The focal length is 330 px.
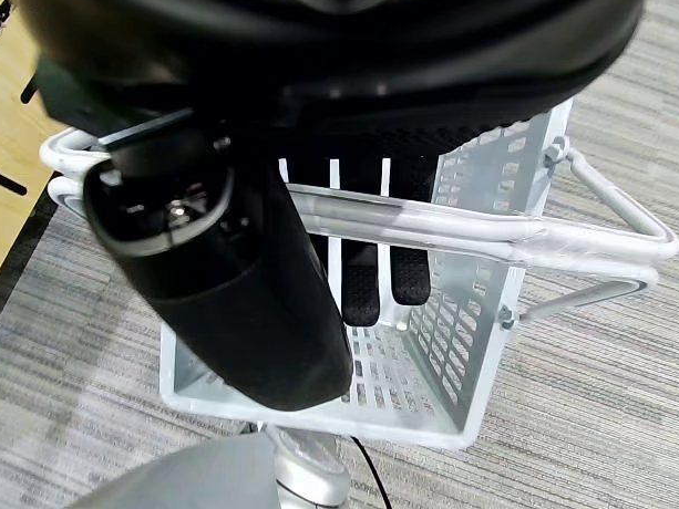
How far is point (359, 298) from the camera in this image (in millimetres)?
129

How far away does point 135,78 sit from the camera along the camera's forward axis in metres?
0.046

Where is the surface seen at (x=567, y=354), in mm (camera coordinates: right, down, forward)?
(423, 186, 615)

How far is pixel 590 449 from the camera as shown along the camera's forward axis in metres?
0.570

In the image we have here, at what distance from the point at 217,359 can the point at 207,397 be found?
0.220m

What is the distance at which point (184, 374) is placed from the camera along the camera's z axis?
0.266m

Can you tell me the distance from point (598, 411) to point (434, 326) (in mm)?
482

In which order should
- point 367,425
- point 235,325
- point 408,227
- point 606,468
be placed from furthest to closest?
1. point 606,468
2. point 367,425
3. point 408,227
4. point 235,325

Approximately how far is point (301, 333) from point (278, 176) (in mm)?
36

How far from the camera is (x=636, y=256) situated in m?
0.134

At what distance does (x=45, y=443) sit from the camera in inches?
22.17

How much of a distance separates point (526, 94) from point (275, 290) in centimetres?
5.5

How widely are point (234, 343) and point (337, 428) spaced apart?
235 millimetres

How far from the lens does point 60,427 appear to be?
1.871 feet

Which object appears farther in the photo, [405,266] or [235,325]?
[405,266]

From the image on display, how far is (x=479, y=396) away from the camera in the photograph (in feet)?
0.863

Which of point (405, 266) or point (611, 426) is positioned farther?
point (611, 426)

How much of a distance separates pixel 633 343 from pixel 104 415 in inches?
38.26

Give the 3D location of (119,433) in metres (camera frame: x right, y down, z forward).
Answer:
(-0.383, 0.311, 0.569)

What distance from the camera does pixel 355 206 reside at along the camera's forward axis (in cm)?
9.7

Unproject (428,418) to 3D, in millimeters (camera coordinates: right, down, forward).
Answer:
(77, 142, 285)

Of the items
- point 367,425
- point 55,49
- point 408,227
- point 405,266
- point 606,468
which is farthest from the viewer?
point 606,468
